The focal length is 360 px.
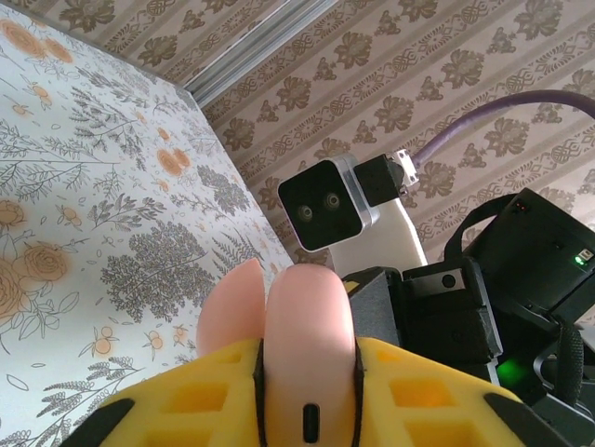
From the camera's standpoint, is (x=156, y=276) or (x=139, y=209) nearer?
(x=156, y=276)

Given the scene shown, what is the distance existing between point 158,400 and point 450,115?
0.68 metres

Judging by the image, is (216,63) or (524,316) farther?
(216,63)

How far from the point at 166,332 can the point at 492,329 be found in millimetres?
248

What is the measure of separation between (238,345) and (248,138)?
683 mm

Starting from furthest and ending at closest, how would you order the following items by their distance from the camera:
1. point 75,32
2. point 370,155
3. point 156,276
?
point 370,155 > point 75,32 > point 156,276

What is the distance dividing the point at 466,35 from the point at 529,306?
1.908ft

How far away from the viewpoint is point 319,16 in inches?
26.53

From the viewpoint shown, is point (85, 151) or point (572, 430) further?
point (85, 151)

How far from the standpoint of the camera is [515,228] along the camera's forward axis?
0.20 meters

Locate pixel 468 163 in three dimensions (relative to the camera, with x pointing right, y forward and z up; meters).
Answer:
(0.296, 0.637, 0.107)

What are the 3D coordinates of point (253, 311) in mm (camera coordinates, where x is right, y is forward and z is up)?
(-13, 97, -23)

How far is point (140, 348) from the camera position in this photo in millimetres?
268

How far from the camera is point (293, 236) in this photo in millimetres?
725

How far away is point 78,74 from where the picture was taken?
388 mm

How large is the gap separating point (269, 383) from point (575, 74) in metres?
0.74

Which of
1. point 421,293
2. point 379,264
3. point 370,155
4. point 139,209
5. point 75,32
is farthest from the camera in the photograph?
point 370,155

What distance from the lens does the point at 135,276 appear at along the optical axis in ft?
0.99

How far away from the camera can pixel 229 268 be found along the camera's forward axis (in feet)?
1.47

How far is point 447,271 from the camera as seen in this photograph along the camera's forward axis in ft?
0.53

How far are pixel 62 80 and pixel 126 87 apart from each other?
0.378 feet

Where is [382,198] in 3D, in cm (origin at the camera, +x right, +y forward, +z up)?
(4.0, 17.9, 1.2)

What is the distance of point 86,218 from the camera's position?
292 millimetres
